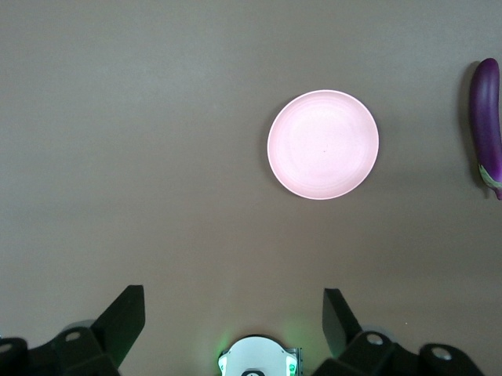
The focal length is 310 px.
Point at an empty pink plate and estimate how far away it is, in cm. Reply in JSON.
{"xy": [323, 145], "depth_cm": 56.0}
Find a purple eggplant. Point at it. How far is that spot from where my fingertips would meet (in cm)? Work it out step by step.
Where the fingertips would meet: pixel (234, 306), depth ≈ 16.4 cm
Purple eggplant: pixel (485, 126), depth ≈ 50.8 cm
Forward = object depth - fingertip depth = 50.8 - 16.4 = 34.4 cm
Right of the fingertips ≈ 40.2 cm
Down from the fingertips ≈ -17.2 cm
Distance = √(forward² + right² + down²) = √(34.4² + 40.2² + (-17.2)²) = 55.6 cm
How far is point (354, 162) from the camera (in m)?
0.56
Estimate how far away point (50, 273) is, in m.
0.69
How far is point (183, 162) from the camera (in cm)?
59.5
